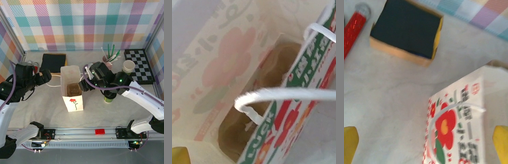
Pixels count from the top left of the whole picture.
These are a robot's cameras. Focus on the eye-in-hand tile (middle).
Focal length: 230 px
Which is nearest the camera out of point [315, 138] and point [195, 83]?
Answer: Between point [195, 83] and point [315, 138], the nearer to the camera turns out to be point [195, 83].
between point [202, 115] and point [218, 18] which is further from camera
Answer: Given point [202, 115] and point [218, 18], the farther one from the lens is point [202, 115].
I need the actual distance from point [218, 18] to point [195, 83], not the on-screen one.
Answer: The 3D distance between point [218, 18] and point [195, 83] comes to 7.7cm.
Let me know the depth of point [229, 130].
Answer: The estimated depth of point [229, 130] from the camera is 34.3cm.
